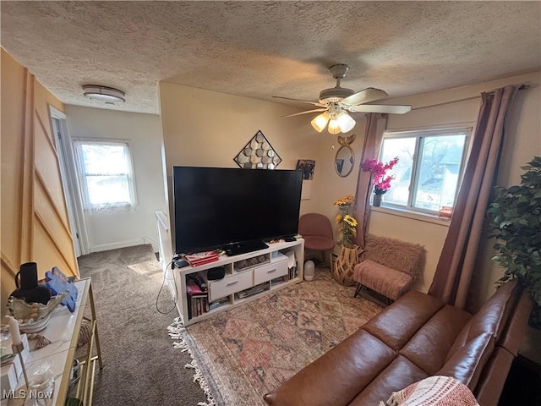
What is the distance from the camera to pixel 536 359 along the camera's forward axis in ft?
5.85

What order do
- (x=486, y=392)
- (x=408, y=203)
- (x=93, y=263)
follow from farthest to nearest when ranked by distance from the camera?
(x=93, y=263) > (x=408, y=203) > (x=486, y=392)

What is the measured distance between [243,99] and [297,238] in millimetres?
1866

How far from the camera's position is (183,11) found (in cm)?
105

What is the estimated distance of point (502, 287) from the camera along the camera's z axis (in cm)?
154

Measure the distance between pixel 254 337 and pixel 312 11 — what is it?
240 cm

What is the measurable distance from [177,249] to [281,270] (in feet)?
4.15

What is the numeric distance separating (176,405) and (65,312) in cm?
93

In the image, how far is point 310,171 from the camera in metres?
3.41

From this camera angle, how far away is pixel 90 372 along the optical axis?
1.55 metres

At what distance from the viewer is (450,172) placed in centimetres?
228

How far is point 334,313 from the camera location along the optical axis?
92.6 inches

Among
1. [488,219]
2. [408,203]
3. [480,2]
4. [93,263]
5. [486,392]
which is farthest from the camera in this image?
[93,263]

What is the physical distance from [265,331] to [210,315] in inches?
23.8

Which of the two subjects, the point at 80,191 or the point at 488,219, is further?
the point at 80,191

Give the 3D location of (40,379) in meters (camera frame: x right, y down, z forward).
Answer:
(-0.90, 0.69, 0.85)

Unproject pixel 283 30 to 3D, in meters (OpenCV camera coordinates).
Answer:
(0.07, -0.95, 1.19)

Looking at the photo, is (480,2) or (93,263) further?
(93,263)

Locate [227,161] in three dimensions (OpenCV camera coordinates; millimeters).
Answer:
(-508, -488, 2570)

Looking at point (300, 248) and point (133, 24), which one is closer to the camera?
point (133, 24)

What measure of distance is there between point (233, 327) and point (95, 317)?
114 centimetres

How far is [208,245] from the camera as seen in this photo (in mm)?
2273

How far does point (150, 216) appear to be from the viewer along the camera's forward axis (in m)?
4.05
